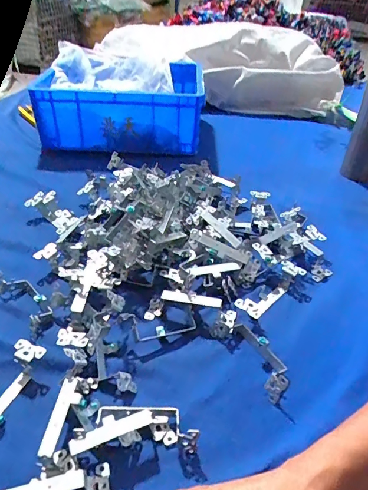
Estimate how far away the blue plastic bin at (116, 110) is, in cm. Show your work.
Endpoints: (30, 102), (204, 102)
Actual size ≈ 38.6 cm
Apparent size = 204 − 30 = 174 px
Focal length ≈ 380 px
Depth = focal length × actual size / apparent size = 380 × 38.6 / 174 = 84.3 cm
